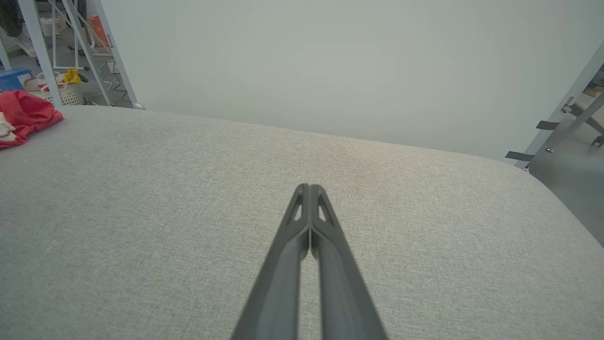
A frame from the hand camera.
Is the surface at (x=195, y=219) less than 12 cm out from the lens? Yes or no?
No
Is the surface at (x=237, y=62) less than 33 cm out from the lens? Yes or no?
No
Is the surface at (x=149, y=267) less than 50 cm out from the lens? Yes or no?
Yes
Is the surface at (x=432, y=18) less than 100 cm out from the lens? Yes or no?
Yes
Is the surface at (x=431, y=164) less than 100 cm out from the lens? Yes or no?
Yes
